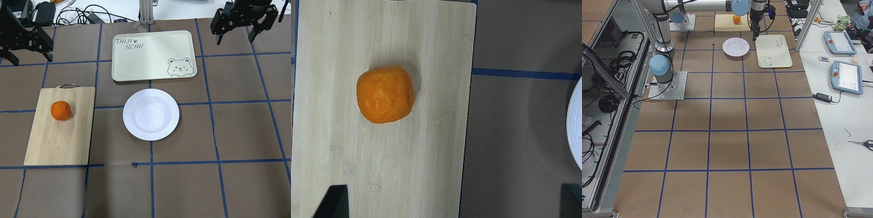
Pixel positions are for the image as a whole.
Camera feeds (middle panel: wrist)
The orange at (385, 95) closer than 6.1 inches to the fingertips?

no

